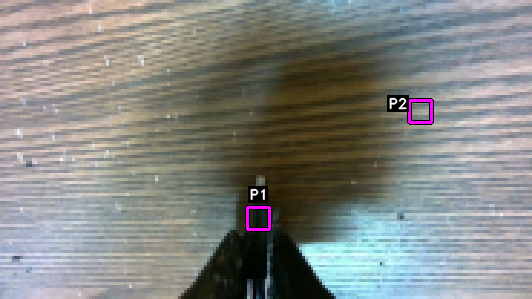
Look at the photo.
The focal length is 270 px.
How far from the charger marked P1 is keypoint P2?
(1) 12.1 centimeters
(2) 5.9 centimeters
(2)
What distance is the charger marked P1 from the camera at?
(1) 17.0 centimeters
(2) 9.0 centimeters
(2)
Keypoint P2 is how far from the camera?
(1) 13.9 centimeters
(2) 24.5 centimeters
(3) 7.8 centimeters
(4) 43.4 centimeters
(3)
